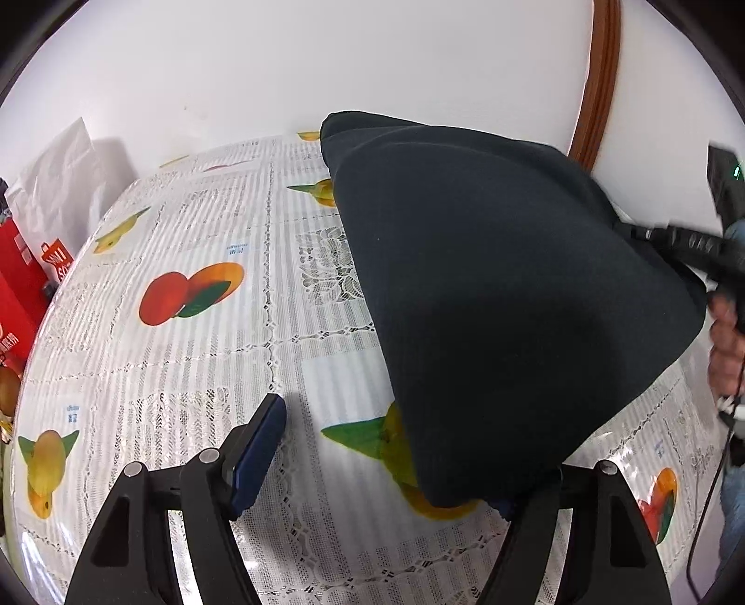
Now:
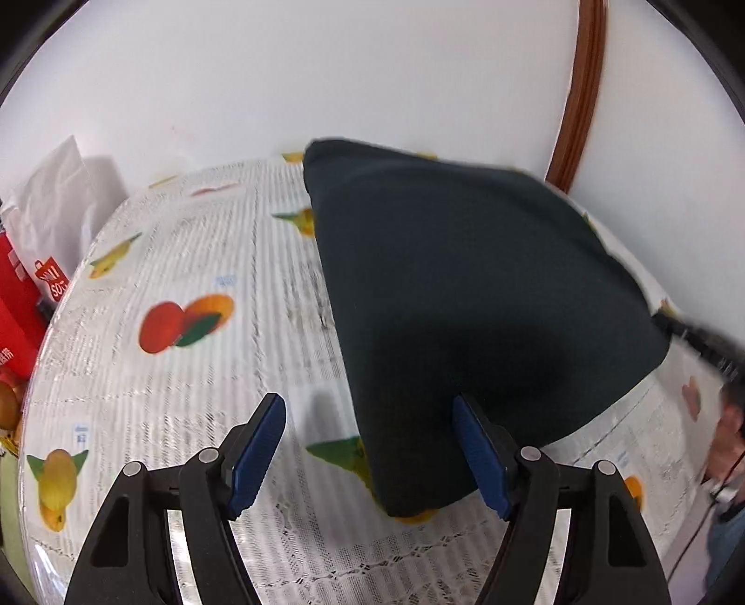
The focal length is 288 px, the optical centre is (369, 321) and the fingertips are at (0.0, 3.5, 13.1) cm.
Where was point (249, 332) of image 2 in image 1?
[260, 301]
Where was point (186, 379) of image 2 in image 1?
[187, 352]
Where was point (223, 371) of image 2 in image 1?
[229, 342]
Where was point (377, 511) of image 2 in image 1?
[405, 507]
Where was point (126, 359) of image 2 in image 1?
[125, 332]
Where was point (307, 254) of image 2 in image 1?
[326, 222]
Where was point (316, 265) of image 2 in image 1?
[336, 232]
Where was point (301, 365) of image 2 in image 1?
[317, 336]
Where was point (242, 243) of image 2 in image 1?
[255, 212]
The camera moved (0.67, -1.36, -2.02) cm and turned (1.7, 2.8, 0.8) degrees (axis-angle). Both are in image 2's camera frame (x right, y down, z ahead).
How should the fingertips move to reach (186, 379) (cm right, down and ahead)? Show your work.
In image 1: (187, 352)
Lens distortion: too large to triangulate
Depth ≈ 15.2 cm
Right of the camera ≈ -11.5 cm
Down from the camera ≈ 3.6 cm
Offset = (right, down, depth) - fingertips = (-11.5, 3.6, 15.2) - (0.0, 3.5, 13.1) = (-11.5, 0.1, 2.1) cm
Is that point where the fingertips would close? no
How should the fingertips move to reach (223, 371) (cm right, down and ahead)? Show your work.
In image 1: (229, 342)
Lens distortion: too large to triangulate
Depth ≈ 15.8 cm
Right of the camera ≈ -8.9 cm
Down from the camera ≈ 3.0 cm
Offset = (right, down, depth) - fingertips = (-8.9, 3.0, 15.8) - (0.0, 3.5, 13.1) = (-8.9, -0.5, 2.7) cm
Is that point where the fingertips would close? no
